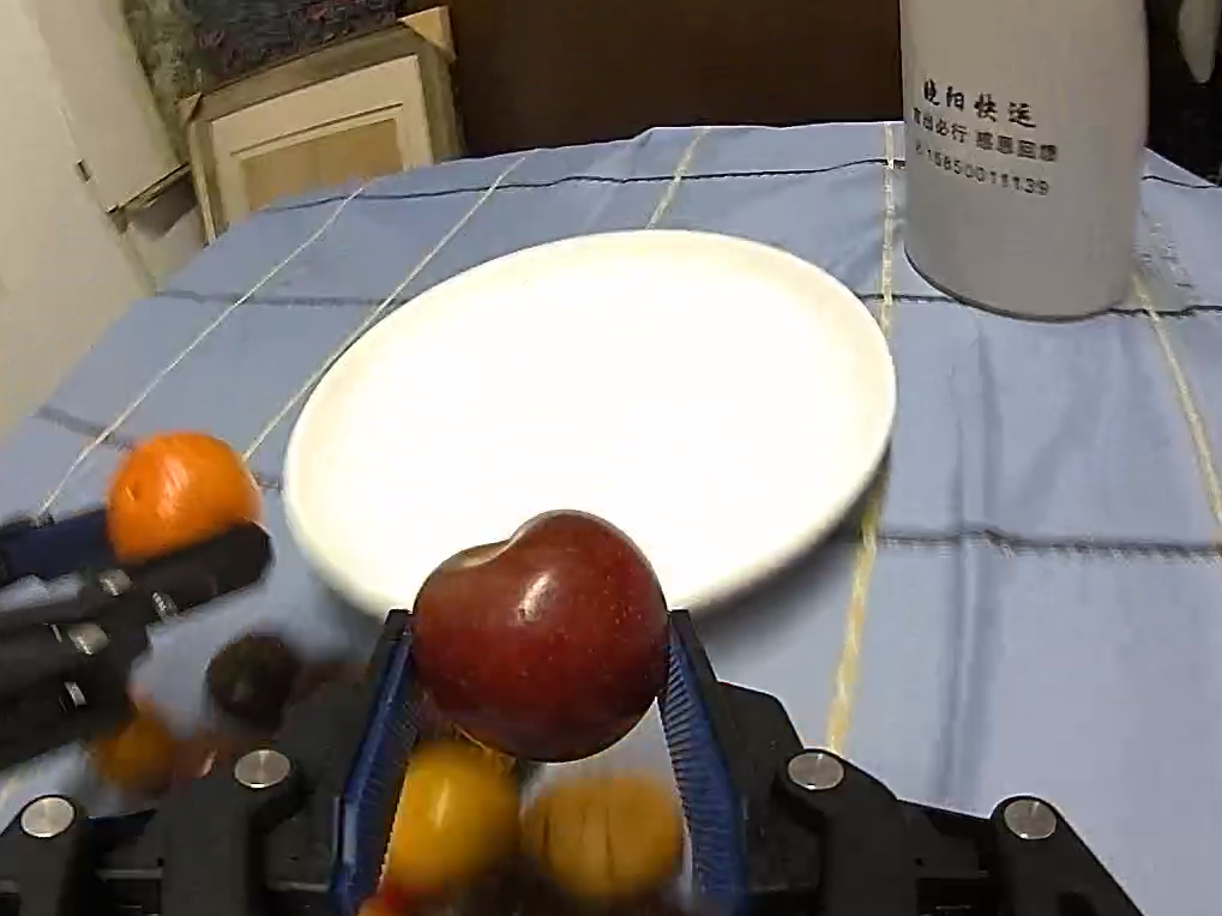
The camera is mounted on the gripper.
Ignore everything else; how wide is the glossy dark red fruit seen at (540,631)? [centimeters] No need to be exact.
4 centimeters
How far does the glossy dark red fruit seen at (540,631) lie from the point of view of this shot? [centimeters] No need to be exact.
10 centimeters
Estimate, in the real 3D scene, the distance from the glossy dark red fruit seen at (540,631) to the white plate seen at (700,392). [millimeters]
238 millimeters
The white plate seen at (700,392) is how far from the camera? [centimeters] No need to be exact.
32 centimeters
